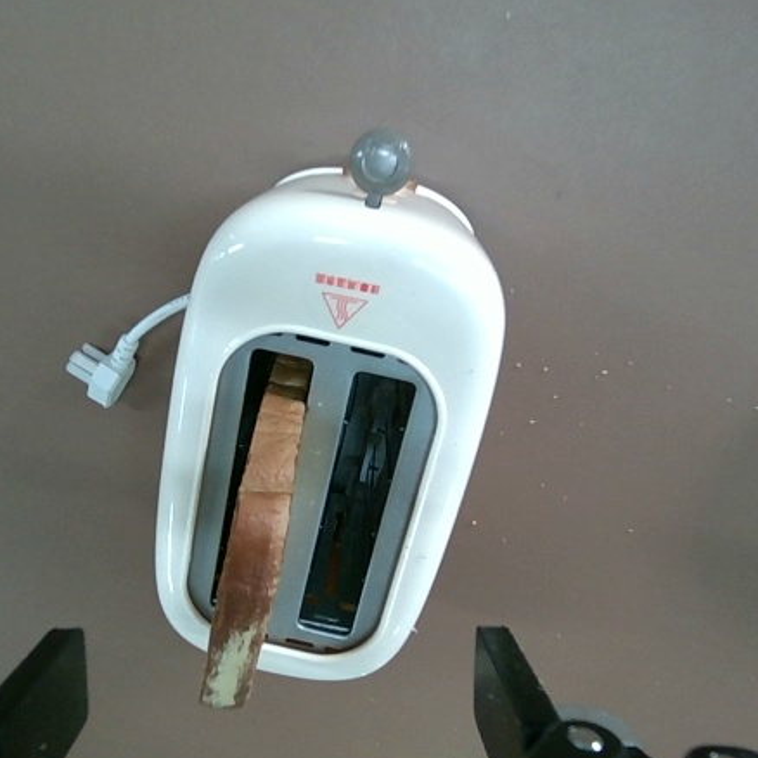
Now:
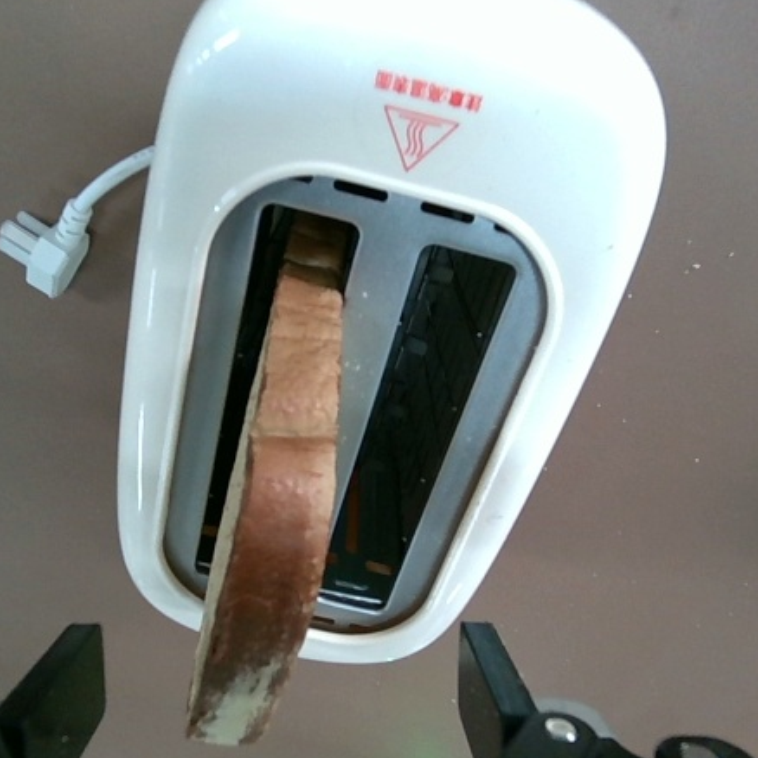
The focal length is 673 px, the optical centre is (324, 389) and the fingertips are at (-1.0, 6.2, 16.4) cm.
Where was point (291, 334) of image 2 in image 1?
[268, 430]
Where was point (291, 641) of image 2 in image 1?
[262, 614]
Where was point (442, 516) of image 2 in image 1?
[384, 559]
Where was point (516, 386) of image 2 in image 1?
[424, 463]
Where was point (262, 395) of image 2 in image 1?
[247, 466]
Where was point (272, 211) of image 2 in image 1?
[258, 353]
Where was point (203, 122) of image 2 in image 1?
[216, 300]
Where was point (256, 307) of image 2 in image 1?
[250, 414]
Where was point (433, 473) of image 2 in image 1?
[376, 528]
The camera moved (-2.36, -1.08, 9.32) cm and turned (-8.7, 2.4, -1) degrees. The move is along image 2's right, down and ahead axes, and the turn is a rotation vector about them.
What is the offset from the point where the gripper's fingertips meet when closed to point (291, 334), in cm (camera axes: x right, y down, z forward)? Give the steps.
Same point in image 1: (268, 430)
Lens distortion: small
Corrected for the turn = (268, 430) rotated by (8.7, -2.4, 1) degrees = (239, 326)
Shift in x = 239 − 291 = -52 px
Pixels from centre = 239 − 324 = -85 px
Depth = (focal length × move right − pixels from centre × move ahead) / shift = (673 × (-2.36) − (-85) × 9.32) / (-52) = (-1588.28 − (-792.2)) / (-52) = -796.08 / (-52) = 15.3 cm
Right of the camera = (x − centre x) × depth / focal length = (291 − 324) × 15.3 / 673 = -0.8 cm
Down from the camera = (y − centre y) × depth / focal length = (334 − 389) × 15.3 / 673 = -1.3 cm
From the fingertips = (right, down, depth) − fingertips = (-0.8, -1.3, 15.3) − (-1.0, 6.2, 16.4) = (0.2, -7.5, -1.1) cm
Would the fingertips close on that exact spot? no
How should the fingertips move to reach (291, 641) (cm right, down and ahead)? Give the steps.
Same point in image 1: (262, 614)
Lens distortion: small
Corrected for the turn = (262, 614) rotated by (8.7, -2.4, 1) degrees = (233, 505)
Shift in y = 505 − 641 = -136 px
Pixels from centre = 505 − 389 = 116 px
Depth = (focal length × move down − pixels from centre × move ahead) / shift = (673 × (-1.08) − 116 × 9.32) / (-136) = (-726.84 − 1081.12) / (-136) = -1807.96 / (-136) = 13.3 cm
Right of the camera = (x − centre x) × depth / focal length = (291 − 324) × 13.3 / 673 = -0.7 cm
Down from the camera = (y − centre y) × depth / focal length = (641 − 389) × 13.3 / 673 = 5.0 cm
From the fingertips = (right, down, depth) − fingertips = (-0.7, 5.0, 13.3) − (-1.0, 6.2, 16.4) = (0.3, -1.2, -3.1) cm
Would the fingertips close on that exact spot? maybe
